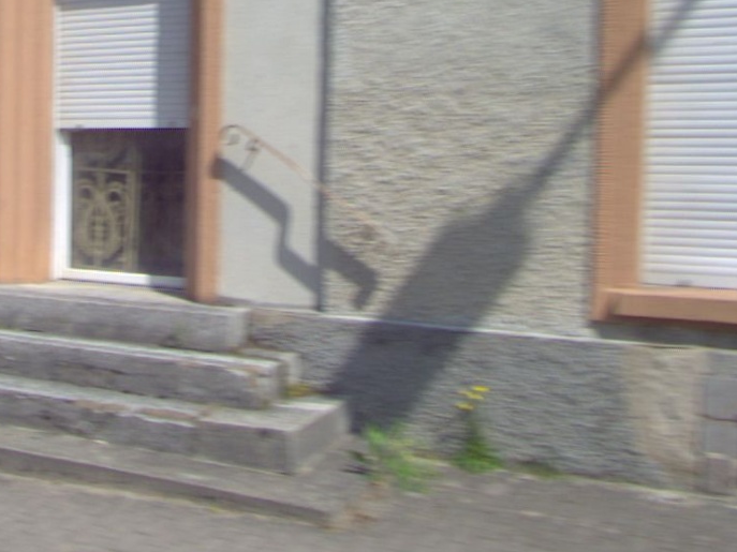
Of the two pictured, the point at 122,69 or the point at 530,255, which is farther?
the point at 122,69

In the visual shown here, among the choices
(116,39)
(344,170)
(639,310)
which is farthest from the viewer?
(116,39)

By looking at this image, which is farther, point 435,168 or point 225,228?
point 225,228

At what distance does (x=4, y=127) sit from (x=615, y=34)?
3.31 m

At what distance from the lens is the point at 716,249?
5.11 m

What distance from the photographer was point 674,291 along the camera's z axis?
5.11 m

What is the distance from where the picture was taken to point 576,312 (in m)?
5.06

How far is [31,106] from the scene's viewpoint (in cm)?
598

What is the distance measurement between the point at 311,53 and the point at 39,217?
6.37 ft

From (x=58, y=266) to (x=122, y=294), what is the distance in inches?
21.8

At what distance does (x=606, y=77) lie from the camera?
16.2 feet

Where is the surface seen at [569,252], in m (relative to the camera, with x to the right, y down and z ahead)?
(0.85, -0.11, 5.06)

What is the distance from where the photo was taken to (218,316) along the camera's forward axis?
5369 mm

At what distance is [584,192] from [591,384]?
81 centimetres

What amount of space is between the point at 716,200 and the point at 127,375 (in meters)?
2.75

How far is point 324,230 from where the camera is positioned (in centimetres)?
543

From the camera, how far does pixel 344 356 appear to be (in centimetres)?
535

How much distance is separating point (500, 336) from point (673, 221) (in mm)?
889

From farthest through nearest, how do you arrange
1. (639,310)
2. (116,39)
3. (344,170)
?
(116,39), (344,170), (639,310)

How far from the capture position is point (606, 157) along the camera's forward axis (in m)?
4.97

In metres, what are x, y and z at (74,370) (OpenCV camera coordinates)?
(-1.48, 0.47, 5.22)

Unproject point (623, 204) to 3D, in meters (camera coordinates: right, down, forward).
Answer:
(1.07, -0.31, 4.99)

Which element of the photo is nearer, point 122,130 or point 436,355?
point 436,355
